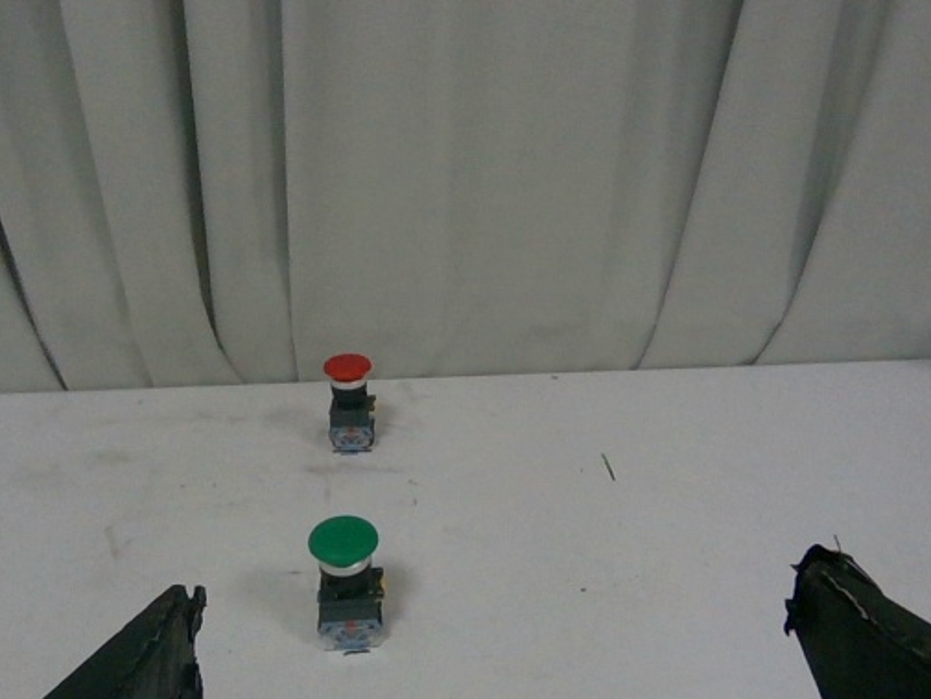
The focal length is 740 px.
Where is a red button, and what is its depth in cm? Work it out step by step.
Location: (345, 367)
Edges: (325, 368), (371, 368)
Size in pixels = 371 − 325 = 46 px
Actual size ≈ 3.7 cm
Depth = focal length × actual size ÷ size in pixels = 740 × 3.7 ÷ 46 = 59.5 cm
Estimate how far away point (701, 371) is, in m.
0.717
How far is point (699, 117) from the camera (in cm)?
57.6
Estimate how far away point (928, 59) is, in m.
0.545
